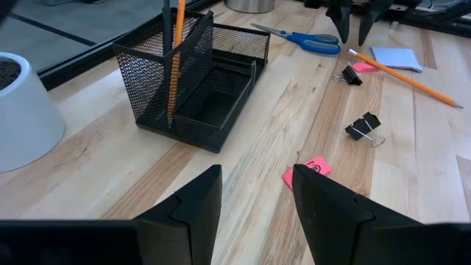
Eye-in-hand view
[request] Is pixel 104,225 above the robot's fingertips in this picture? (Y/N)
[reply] N.
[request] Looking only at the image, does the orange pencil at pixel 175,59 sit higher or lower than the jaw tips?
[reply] Higher.
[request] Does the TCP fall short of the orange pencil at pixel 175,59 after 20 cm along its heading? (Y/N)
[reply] N.
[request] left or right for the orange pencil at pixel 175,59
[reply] Left.
